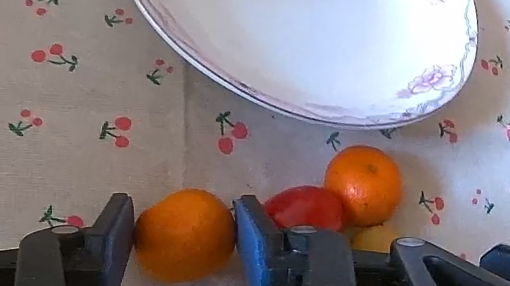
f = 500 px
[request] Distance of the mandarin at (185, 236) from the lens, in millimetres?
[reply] The camera is 144 mm from the mandarin at (185, 236).
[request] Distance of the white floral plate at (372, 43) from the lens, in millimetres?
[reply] The camera is 235 mm from the white floral plate at (372, 43).
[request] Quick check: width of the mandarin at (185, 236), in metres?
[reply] 0.032 m or so.
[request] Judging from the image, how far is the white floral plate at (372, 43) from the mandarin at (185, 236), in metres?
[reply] Roughly 0.147 m in a straight line.
